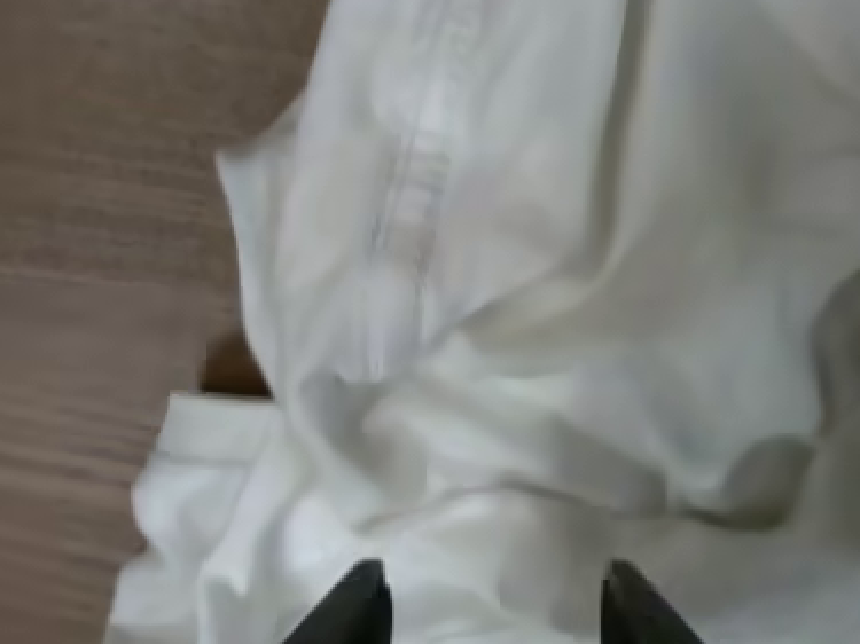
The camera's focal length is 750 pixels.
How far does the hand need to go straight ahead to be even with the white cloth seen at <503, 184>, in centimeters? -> ~5 cm
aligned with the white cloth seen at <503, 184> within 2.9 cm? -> no
